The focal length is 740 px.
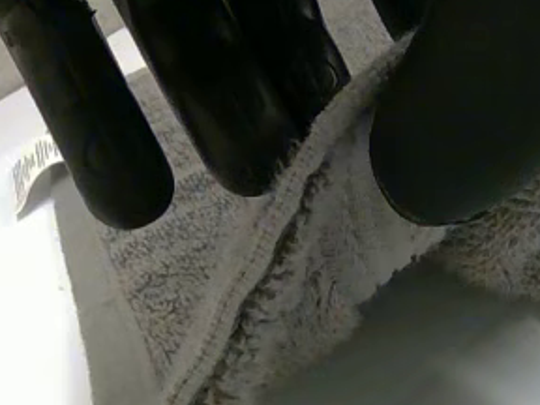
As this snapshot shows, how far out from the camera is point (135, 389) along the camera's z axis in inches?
9.65

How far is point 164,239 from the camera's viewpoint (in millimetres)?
307

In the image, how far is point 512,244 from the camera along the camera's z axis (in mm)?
217

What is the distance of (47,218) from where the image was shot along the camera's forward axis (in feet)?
1.20

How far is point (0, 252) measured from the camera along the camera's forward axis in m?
0.36

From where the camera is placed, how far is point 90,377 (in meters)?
0.26

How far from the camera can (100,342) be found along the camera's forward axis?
10.61 inches

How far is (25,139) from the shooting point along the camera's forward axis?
1.631 feet

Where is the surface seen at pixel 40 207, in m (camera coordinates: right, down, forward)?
(-0.115, 0.002, 0.383)

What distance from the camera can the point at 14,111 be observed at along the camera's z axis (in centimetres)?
57.6
